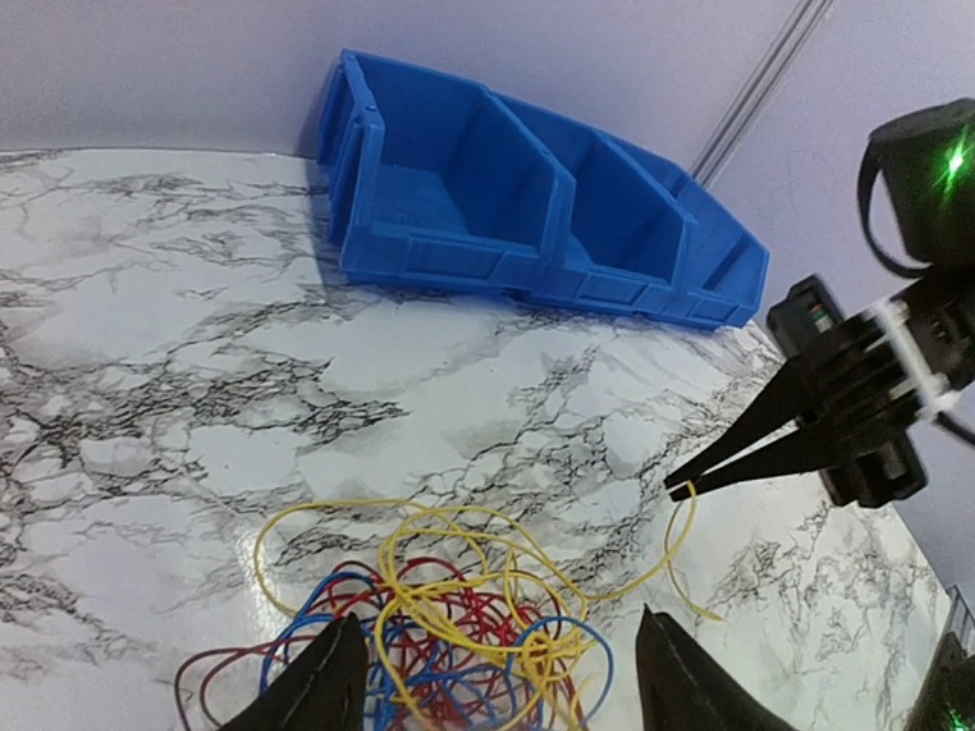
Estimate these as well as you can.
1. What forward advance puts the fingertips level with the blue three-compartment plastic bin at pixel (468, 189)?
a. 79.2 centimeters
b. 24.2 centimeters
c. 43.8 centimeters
c.
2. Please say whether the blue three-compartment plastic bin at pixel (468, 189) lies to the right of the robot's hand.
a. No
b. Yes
a.
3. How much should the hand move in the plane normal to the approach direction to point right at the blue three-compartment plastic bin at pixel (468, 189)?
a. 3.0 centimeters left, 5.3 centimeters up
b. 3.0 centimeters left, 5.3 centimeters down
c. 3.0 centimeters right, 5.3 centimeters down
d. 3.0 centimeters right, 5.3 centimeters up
a.
